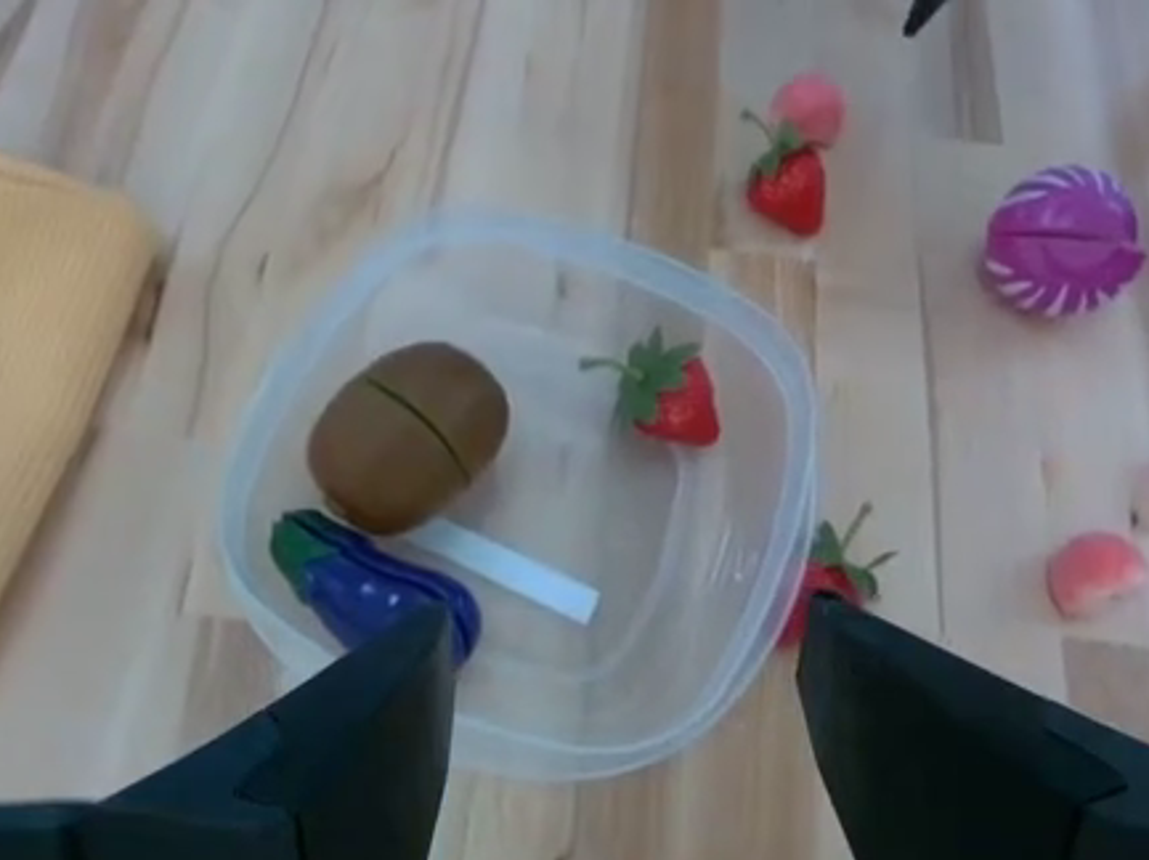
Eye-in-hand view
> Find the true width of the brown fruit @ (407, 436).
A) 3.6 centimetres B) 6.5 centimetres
B) 6.5 centimetres
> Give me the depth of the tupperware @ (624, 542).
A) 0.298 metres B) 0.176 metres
A) 0.298 metres
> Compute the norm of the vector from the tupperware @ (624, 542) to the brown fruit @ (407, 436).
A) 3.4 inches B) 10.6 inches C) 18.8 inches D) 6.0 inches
A) 3.4 inches
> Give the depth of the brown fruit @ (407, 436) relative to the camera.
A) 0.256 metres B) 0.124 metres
A) 0.256 metres
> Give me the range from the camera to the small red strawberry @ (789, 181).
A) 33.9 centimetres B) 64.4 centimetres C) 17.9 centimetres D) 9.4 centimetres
A) 33.9 centimetres
